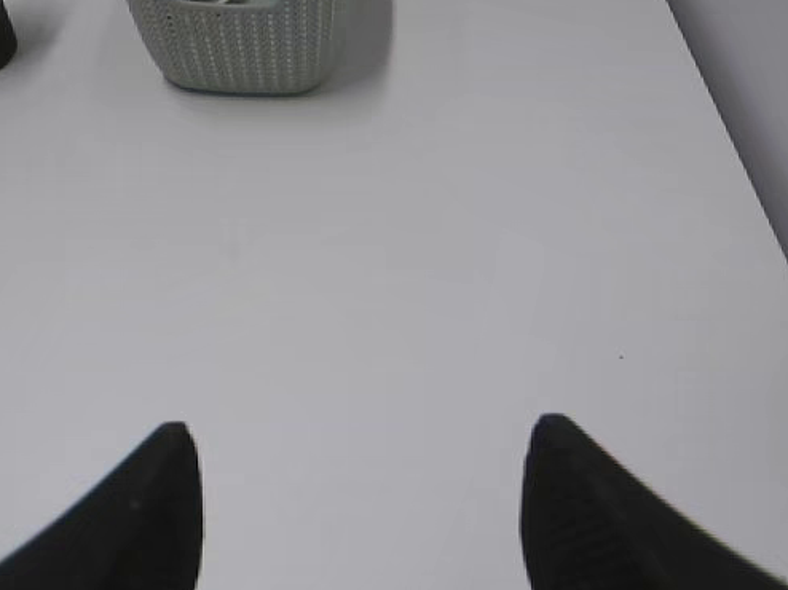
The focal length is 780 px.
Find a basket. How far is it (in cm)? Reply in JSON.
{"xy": [228, 27], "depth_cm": 47.8}
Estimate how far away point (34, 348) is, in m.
0.398
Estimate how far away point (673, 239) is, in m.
0.452
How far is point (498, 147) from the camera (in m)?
0.498
